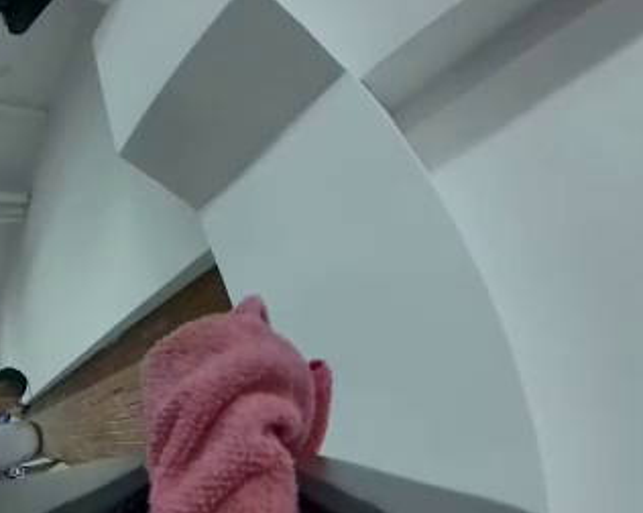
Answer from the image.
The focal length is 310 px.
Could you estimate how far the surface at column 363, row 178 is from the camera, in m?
0.453 m
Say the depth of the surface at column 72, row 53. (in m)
1.213 m
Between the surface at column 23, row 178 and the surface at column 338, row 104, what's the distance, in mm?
2497 mm
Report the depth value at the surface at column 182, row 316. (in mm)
900 mm
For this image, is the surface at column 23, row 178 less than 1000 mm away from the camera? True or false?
False
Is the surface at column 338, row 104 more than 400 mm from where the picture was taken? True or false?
True
